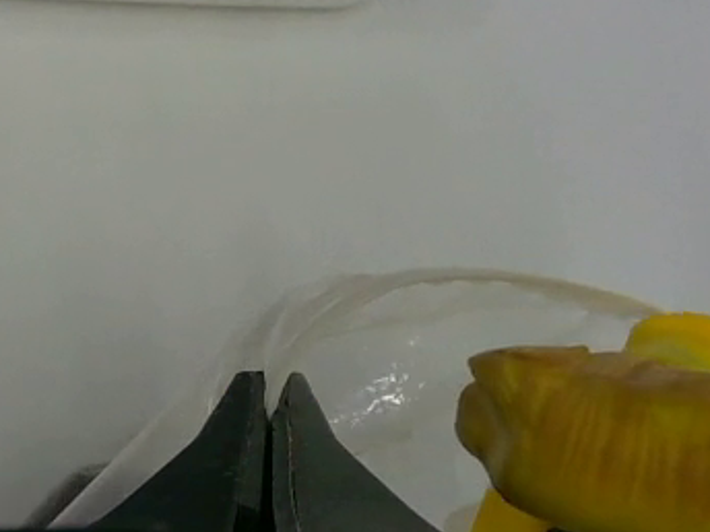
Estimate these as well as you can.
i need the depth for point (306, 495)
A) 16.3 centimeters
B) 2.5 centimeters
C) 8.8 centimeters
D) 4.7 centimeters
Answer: C
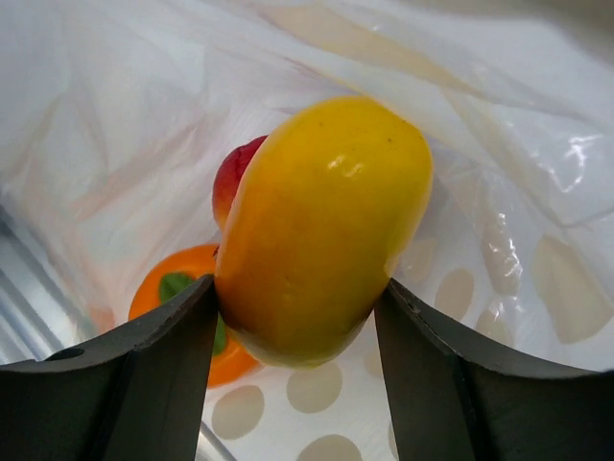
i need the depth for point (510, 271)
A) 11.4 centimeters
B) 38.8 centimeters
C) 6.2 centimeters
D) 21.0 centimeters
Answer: D
